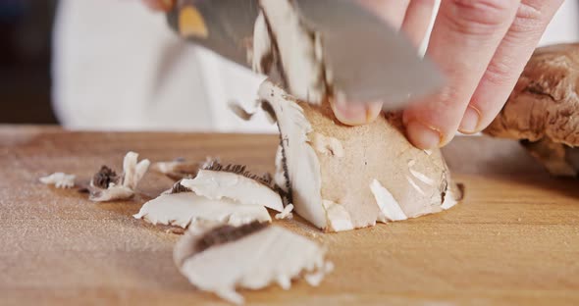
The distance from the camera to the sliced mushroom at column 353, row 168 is 13 in.
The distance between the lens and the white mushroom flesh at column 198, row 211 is 12 in.
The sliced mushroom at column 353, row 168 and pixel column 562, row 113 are 3 in apart.
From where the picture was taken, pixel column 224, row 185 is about 13 in away.
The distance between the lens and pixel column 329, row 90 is 12 in.
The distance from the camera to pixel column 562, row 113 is 14 in.
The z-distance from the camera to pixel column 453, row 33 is 12 in.
